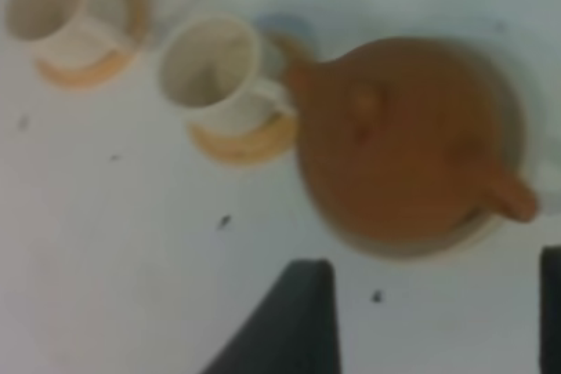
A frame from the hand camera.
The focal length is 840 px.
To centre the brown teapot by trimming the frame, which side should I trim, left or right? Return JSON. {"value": "left"}
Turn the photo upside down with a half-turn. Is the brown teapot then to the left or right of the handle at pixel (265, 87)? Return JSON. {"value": "left"}
